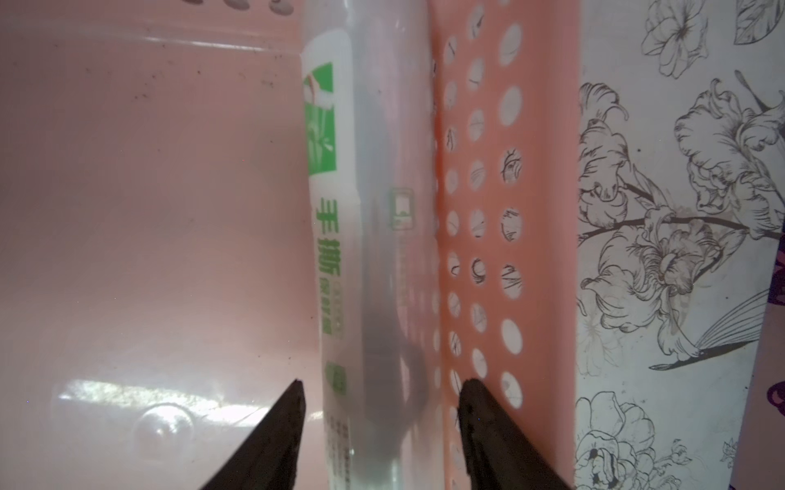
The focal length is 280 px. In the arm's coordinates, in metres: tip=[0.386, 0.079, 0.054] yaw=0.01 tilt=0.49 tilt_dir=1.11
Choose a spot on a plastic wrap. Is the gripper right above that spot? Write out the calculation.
Plastic wrap: at (373, 255)
Where the gripper would land: (387, 397)
Error right in the picture ≈ -0.006 m
Error up in the picture ≈ 0.046 m
Picture right, in the arm's axes = (cos(yaw), sin(yaw)) = (cos(0.01), sin(0.01)) = (1.000, 0.010)
Picture up, in the arm's axes = (-sin(yaw), cos(yaw)) = (-0.010, 1.000)
Move = error right × picture right + error up × picture up = -0.006 × (1.000, 0.010) + 0.046 × (-0.010, 1.000) = (-0.006, 0.046) m
Target = tip + move = (0.386, 0.079) + (-0.006, 0.046) = (0.380, 0.125) m
Length of the move = √((-0.006)² + 0.046²) = 0.046 m
Lined up (within 0.02 m)? 0.046 ≥ 0.02, so no
